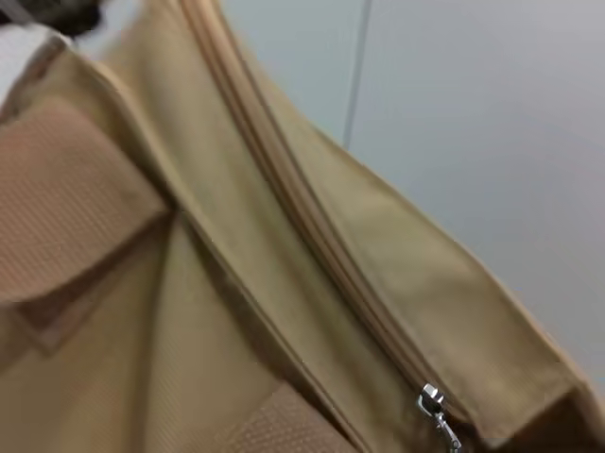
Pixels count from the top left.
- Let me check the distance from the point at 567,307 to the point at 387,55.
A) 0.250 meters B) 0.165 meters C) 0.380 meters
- A
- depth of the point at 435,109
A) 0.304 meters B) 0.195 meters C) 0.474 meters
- C
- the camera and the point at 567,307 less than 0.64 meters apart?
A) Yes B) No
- A
